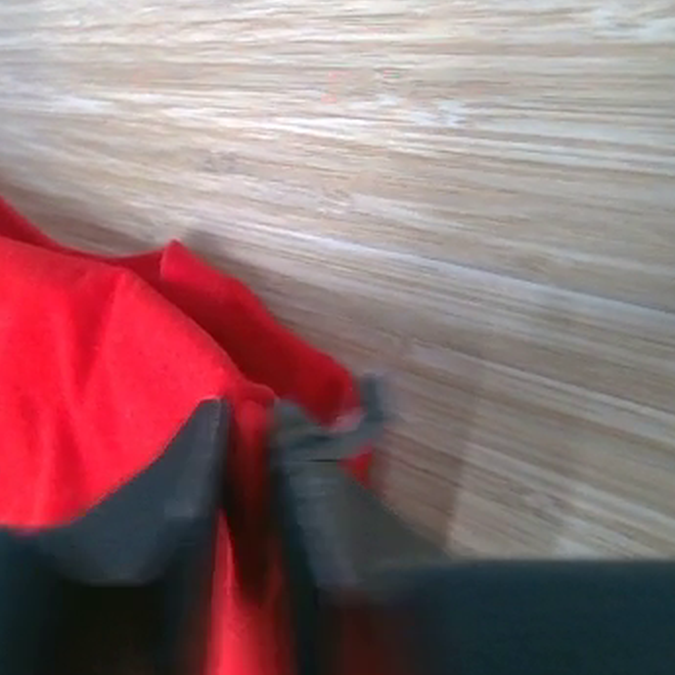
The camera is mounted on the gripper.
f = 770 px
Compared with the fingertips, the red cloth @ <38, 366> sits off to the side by 6 centimeters to the left.
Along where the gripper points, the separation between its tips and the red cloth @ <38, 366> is 5 centimeters.
